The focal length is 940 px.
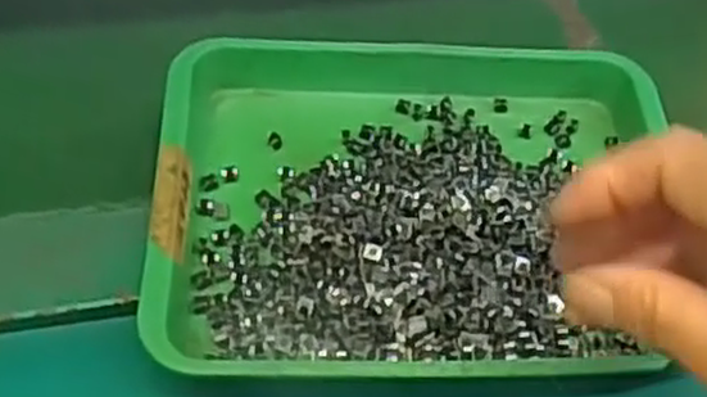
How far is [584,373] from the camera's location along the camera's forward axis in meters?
0.330

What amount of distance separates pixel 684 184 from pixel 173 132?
0.222 metres

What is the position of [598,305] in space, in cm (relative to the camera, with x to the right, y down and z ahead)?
(6.8, 2.9, 25.7)

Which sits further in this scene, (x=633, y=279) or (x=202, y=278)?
(x=202, y=278)

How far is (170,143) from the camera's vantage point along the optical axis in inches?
15.16

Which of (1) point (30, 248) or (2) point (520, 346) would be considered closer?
(2) point (520, 346)

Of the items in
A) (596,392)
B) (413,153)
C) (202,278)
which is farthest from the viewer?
(413,153)

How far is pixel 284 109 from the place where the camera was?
42.6 cm

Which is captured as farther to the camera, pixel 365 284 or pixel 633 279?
pixel 365 284

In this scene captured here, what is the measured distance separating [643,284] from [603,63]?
207 millimetres

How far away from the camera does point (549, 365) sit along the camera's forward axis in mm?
333

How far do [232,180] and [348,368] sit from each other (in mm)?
108

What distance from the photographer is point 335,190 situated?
391mm

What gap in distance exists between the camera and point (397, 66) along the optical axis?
424 mm

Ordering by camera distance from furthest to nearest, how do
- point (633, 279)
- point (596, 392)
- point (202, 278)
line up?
1. point (202, 278)
2. point (596, 392)
3. point (633, 279)

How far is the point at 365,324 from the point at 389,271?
25mm

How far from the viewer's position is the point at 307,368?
0.330 meters

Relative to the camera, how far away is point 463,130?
16.53 inches

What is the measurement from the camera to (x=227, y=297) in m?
0.361

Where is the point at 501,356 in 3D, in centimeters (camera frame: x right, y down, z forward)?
(5.3, 5.7, 33.7)

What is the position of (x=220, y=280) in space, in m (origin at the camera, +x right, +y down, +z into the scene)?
(-0.051, 0.032, 0.366)

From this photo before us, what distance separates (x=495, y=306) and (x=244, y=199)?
0.114m

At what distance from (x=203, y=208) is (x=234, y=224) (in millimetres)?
15
